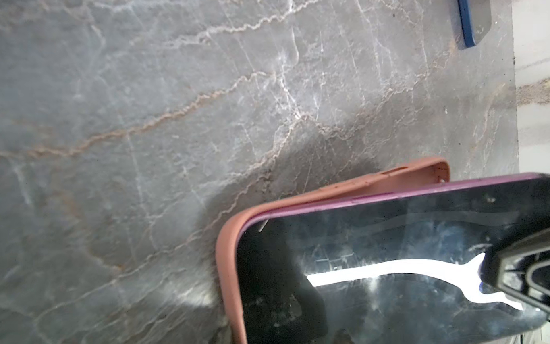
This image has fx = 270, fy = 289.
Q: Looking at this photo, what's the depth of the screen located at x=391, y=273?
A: Roughly 0.106 m from the viewpoint.
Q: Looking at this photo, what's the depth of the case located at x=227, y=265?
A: Roughly 0.090 m from the viewpoint.
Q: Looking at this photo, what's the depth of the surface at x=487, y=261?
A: Roughly 0.118 m from the viewpoint.
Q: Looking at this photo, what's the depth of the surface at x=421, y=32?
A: Roughly 0.202 m from the viewpoint.
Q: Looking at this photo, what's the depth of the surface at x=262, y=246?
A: Roughly 0.092 m from the viewpoint.
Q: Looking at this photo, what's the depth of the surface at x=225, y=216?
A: Roughly 0.099 m from the viewpoint.
